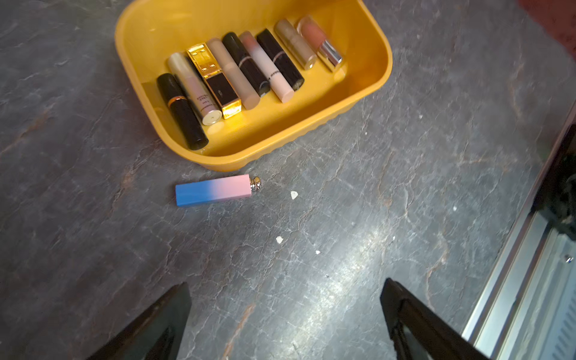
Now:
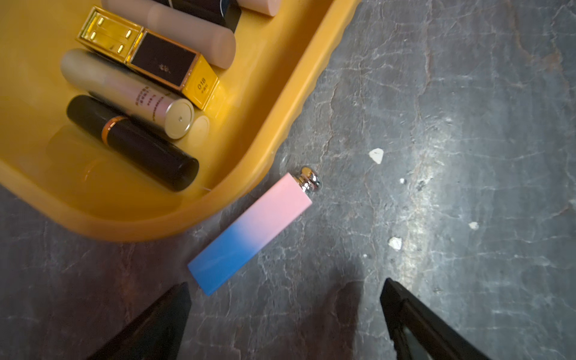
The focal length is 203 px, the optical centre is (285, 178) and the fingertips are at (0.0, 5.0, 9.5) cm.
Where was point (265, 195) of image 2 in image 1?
[231, 177]
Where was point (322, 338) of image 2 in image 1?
[218, 264]
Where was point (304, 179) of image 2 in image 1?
[254, 182]
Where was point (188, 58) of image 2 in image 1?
[233, 96]
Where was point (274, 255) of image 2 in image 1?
[218, 211]
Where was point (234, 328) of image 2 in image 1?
[175, 234]
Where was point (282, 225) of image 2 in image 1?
[232, 195]
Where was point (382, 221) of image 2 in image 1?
[278, 226]
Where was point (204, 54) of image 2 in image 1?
[241, 99]
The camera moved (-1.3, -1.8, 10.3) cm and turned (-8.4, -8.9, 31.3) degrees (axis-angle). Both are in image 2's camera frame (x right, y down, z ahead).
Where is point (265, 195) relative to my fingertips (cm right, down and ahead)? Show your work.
Match in image 1: (231, 177)
Lens distortion: small
Without the rotation = (231, 177) rotated by (8.4, 8.9, -31.3) degrees = (261, 168)
Shift in y = 168 - 195 = -27 px
Pixels from centre = 168 - 178 = -10 px
Depth = (focal length * move down - pixels from centre * move ahead) / shift = (203 * (-1.8) - (-10) * 10.3) / (-27) = (-365.4 - (-103)) / (-27) = -262.4 / (-27) = 9.7 cm
Right of the camera = (x - centre x) * depth / focal length = (265 - 285) * 9.7 / 203 = -1.0 cm
Down from the camera = (y - centre y) * depth / focal length = (195 - 178) * 9.7 / 203 = 0.8 cm
Offset = (right, down, depth) - fingertips = (-1.0, 0.8, 9.7) - (0.0, 5.0, 9.5) = (-1.0, -4.2, 0.2) cm
Between the fingers? no
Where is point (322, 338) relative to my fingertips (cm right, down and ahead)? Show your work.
Match in image 1: (218, 264)
Lens distortion: small
Without the rotation = (218, 264) rotated by (8.4, 8.9, -31.3) degrees = (295, 243)
Shift in y = 243 - 338 = -95 px
Pixels from centre = 243 - 178 = 65 px
Depth = (focal length * move down - pixels from centre * move ahead) / shift = (203 * (-1.8) - 65 * 10.3) / (-95) = (-365.4 - 669.5) / (-95) = -1034.9 / (-95) = 10.9 cm
Right of the camera: about 2.0 cm
Down from the camera: about 8.1 cm
Offset = (right, down, depth) - fingertips = (2.0, 8.1, 10.9) - (0.0, 5.0, 9.5) = (2.0, 3.1, 1.4) cm
Between the fingers? no
